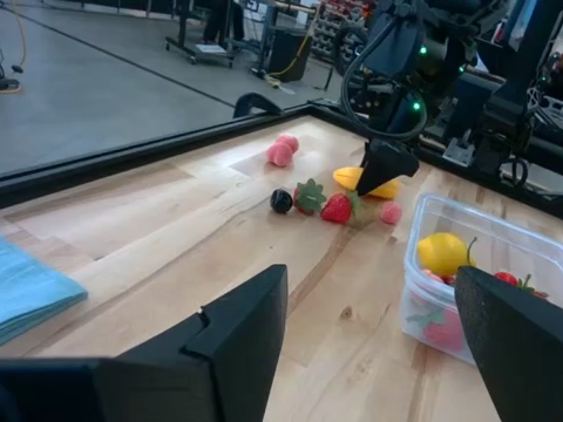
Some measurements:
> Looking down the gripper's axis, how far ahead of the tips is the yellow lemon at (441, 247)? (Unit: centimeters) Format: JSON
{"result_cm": 25.6}
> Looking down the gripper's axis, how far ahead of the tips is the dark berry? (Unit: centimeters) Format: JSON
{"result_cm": 31.6}
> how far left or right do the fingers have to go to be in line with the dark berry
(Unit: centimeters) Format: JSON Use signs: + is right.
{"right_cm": -7.6}
